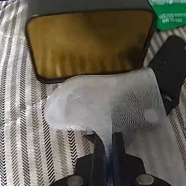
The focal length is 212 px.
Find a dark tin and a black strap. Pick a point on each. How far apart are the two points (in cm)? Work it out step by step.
Dark tin: at (85, 8), depth: about 11.0 cm
Black strap: at (174, 66), depth: about 17.5 cm
Offset across the image: about 7.5 cm
Depth offset = 17.5 - 11.0 = 6.5 cm
Distance = sqrt(offset across the image^2 + depth offset^2) = sqrt(7.5^2 + 6.5^2) = 9.9 cm
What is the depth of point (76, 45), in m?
0.13
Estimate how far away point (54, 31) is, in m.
0.12
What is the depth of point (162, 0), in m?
0.23
